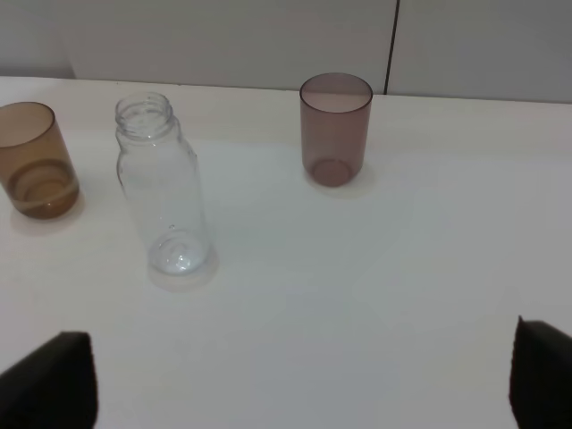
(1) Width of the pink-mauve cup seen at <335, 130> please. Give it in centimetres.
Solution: 6.3 cm
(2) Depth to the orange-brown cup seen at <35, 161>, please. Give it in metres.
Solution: 0.478 m
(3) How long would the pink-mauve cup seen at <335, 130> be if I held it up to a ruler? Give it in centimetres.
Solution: 11.1 cm
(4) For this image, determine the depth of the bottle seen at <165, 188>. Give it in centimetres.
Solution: 40.7 cm
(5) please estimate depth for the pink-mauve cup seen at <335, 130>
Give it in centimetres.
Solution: 50.0 cm
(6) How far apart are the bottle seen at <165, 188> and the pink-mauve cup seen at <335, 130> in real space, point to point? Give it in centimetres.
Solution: 17.4 cm
